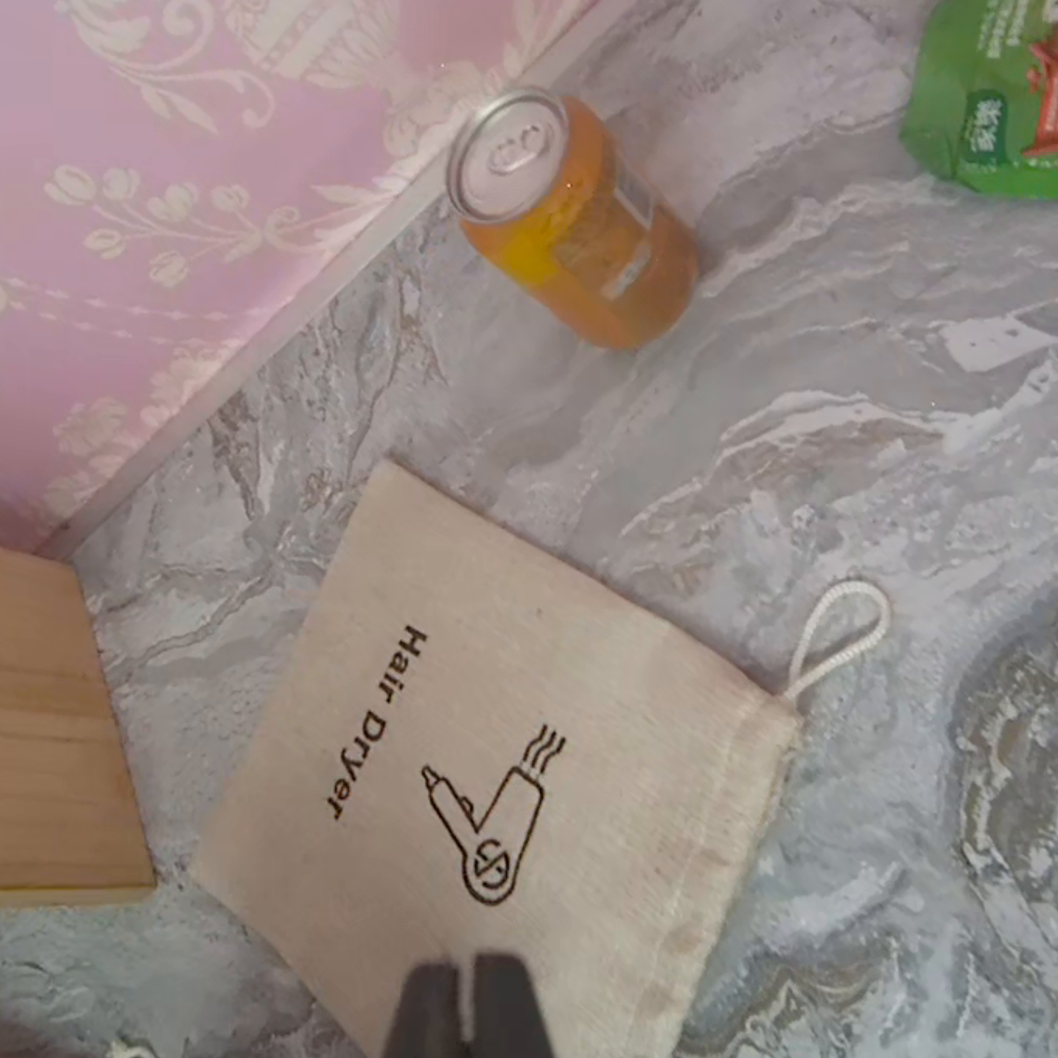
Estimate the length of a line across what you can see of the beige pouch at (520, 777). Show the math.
Physical span ≈ 20.7 cm
Opposite edges: (367, 1049), (621, 600)
Apparent span = √((621 - 367)² + (1049 - 600)²) = 516 px
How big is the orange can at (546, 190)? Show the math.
Physical span ≈ 11.6 cm
Opposite edges: (468, 123), (683, 308)
Apparent span = √((683 - 468)² + (308 - 123)²) = 284 px
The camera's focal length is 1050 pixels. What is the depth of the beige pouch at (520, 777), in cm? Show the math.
Distance from the camera = focal length · physical span / apparent span = 1050 · 20.7 / 516 = 42.1 cm
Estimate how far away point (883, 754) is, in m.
0.36
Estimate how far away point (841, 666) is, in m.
0.38
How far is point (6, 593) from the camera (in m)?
0.59
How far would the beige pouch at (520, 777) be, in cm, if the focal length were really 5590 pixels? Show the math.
Distance from the camera = focal length · physical span / apparent span = 5590 · 20.7 / 516 = 224.2 cm
